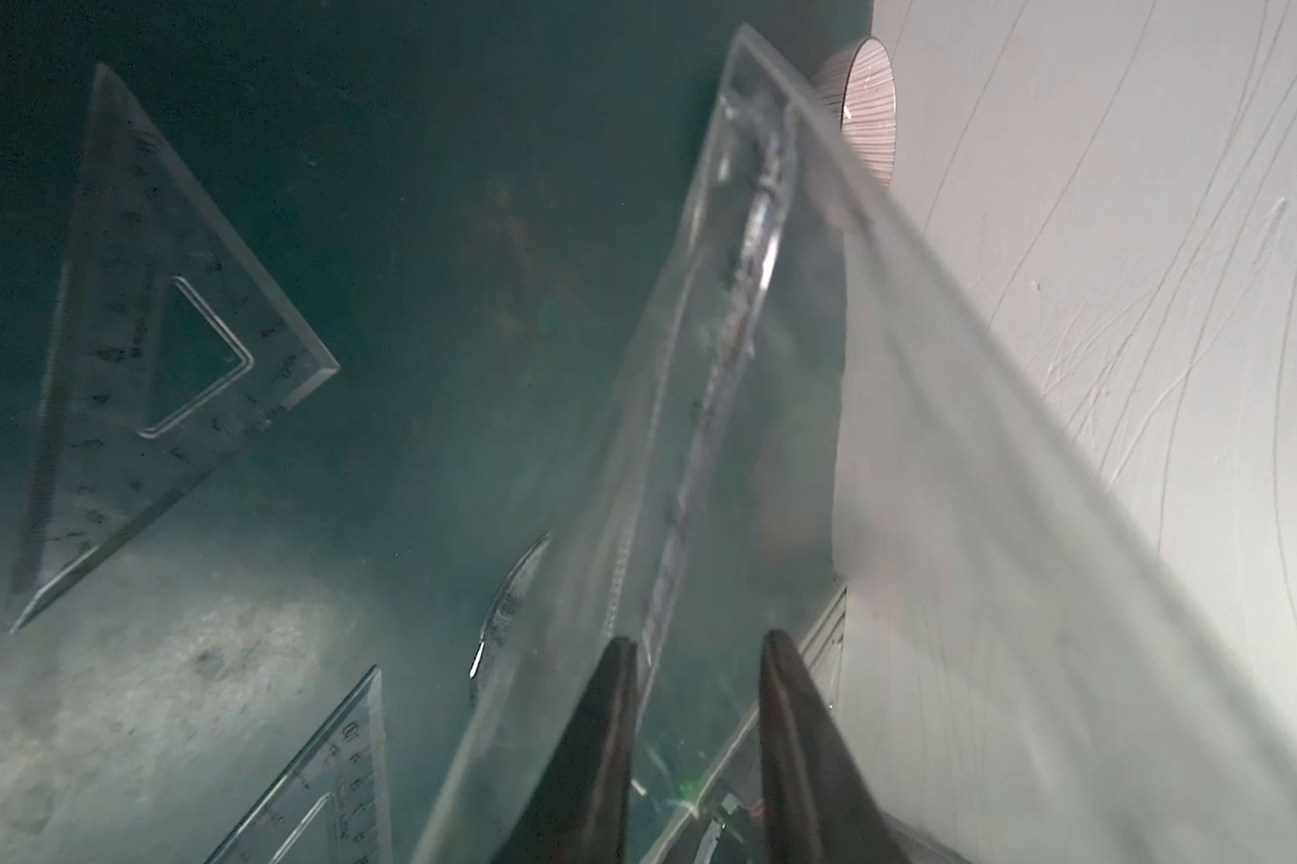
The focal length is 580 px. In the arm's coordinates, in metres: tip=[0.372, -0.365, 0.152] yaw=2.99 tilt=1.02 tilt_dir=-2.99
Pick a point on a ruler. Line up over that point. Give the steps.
Ruler: pixel (158, 256)
Where the gripper would land: (295, 477)
Gap right in the picture ~ -0.022 m
Gap up in the picture ~ 0.060 m
Picture right, in the arm's axes = (cos(yaw), sin(yaw)) = (cos(2.99), sin(2.99)) = (-0.989, 0.151)
Picture up, in the arm's axes = (-sin(yaw), cos(yaw)) = (-0.151, -0.989)
Move = gap right * picture right + gap up * picture up = -0.022 * (-0.989, 0.151) + 0.060 * (-0.151, -0.989) = (0.013, -0.063) m
New position = tip + move = (0.372, -0.365) + (0.013, -0.063) = (0.385, -0.428) m
Length of the move = sqrt(0.013**2 + (-0.063)**2) = 0.064 m
Lined up to begin with (within 0.02 m)? 0.064 >= 0.02, so no
